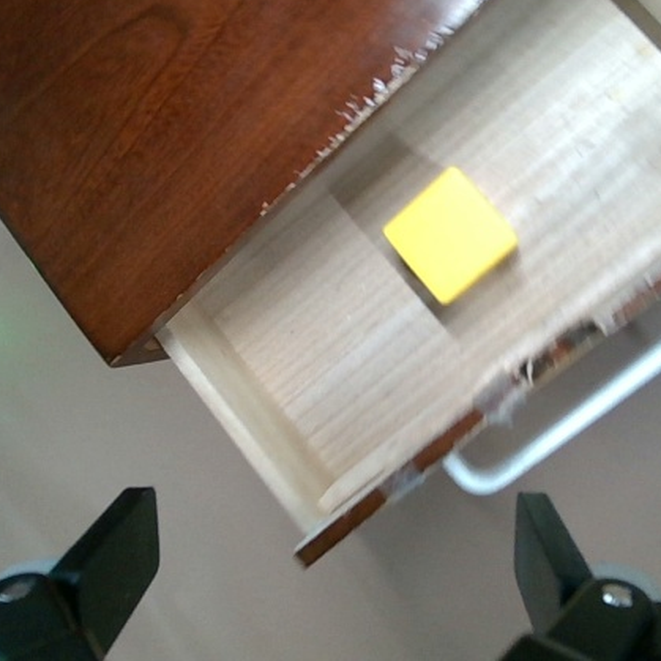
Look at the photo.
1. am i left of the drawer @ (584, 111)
yes
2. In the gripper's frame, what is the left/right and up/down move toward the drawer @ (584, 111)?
0.122 meters to the right; 0.134 meters up
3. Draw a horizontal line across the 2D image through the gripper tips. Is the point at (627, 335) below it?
no
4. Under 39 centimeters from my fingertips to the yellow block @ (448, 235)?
yes
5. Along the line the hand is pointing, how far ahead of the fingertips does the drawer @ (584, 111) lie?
0.182 meters
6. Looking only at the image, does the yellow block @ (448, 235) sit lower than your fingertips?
no
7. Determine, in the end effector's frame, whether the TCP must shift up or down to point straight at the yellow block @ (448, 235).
up
